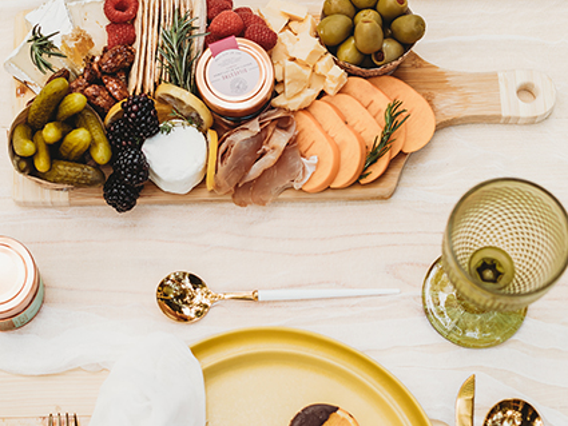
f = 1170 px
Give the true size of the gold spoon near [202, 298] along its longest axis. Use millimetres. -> 185 millimetres end to end.
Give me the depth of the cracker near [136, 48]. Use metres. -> Close to 0.930 metres.
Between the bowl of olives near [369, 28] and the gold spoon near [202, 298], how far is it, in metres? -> About 0.245 metres.
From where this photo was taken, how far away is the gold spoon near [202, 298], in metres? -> About 0.898 metres from the camera.
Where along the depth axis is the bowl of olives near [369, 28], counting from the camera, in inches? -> Roughly 35.6 inches.
